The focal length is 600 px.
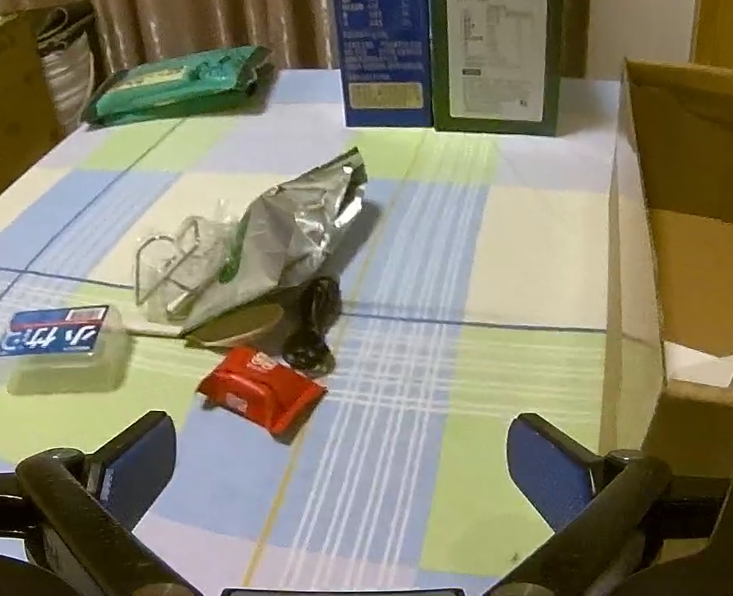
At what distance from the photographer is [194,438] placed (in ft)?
1.07

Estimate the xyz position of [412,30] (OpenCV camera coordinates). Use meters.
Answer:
(0.044, -0.249, 0.539)

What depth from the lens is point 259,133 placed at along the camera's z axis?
0.62 m

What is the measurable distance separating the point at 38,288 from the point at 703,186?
536mm

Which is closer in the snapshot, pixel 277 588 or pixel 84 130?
pixel 277 588

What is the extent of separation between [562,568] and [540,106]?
0.56 metres

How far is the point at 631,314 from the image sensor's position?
0.25 metres

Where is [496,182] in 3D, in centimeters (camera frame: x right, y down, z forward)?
(11.1, -9.7, 51.1)

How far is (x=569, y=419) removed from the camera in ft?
1.04

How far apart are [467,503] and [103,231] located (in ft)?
1.26

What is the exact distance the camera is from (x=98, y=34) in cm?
150.6

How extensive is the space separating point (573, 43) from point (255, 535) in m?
1.43

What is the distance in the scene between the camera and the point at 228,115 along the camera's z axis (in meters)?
0.67

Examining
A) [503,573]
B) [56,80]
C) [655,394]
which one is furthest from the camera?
[56,80]

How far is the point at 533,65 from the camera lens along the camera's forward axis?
52.9 cm

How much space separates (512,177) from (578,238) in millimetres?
99

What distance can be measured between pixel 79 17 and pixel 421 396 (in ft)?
5.17

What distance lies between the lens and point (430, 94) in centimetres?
57.8

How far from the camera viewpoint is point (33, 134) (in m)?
1.27

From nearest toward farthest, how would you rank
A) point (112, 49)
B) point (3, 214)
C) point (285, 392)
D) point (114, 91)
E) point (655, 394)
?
point (655, 394) < point (285, 392) < point (3, 214) < point (114, 91) < point (112, 49)

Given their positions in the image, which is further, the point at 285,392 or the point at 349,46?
the point at 349,46

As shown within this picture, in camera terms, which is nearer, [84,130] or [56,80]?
[84,130]

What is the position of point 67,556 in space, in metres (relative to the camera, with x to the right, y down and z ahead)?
(-0.035, 0.031, 0.063)
